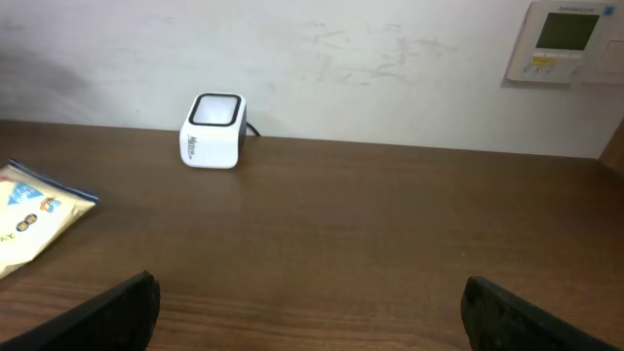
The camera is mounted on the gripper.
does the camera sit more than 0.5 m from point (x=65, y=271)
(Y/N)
N

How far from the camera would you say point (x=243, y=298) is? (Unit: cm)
Roughly 29.2 cm

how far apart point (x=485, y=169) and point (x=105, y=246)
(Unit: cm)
Roughly 58.5 cm

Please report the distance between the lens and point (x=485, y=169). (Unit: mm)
Roughly 561 mm

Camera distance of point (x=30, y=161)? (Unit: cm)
Roughly 49.2 cm

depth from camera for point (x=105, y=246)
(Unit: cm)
Roughly 34.0 cm

